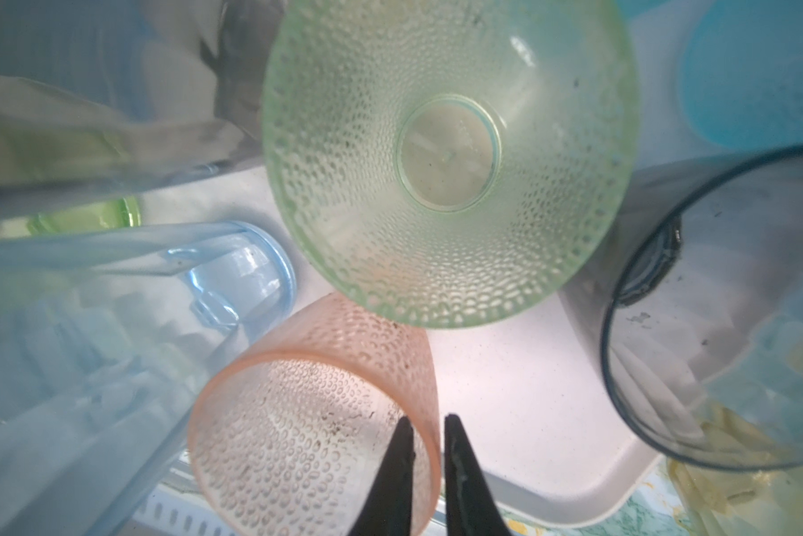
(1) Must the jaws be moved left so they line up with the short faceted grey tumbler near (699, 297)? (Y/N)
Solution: N
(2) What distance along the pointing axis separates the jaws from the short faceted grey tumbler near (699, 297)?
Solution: It's 6.2 centimetres.
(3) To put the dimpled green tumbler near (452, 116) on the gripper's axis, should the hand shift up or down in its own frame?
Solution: Go up.
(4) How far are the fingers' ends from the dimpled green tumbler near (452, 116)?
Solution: Approximately 11.6 centimetres.
